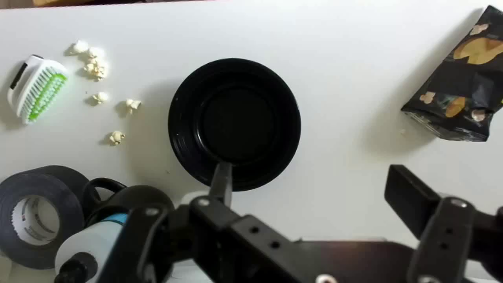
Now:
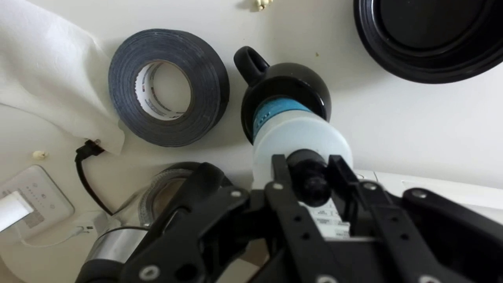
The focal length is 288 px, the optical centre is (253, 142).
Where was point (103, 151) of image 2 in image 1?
out of view
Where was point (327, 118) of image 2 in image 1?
hidden
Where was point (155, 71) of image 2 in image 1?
[37, 200]
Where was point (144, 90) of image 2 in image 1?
[24, 219]
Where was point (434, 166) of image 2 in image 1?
hidden
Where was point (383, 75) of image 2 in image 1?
hidden
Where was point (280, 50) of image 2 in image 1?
[138, 170]
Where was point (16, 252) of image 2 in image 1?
out of view
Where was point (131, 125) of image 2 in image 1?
[10, 253]
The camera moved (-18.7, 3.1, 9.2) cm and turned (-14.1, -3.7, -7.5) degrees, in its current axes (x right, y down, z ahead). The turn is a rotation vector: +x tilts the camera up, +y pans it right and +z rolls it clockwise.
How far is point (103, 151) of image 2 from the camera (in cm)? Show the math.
In image 1: out of view, so can't triangulate
Depth ≈ 46.7 cm
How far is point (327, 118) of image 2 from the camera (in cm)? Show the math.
In image 1: hidden, so can't triangulate
Depth ≈ 29.2 cm
